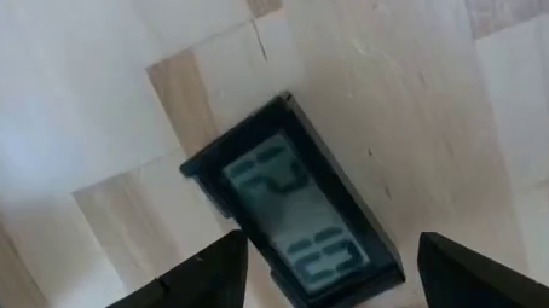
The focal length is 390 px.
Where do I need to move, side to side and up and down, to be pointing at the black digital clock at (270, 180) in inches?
left 0.7, up 0.7

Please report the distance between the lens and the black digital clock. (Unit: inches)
4.2

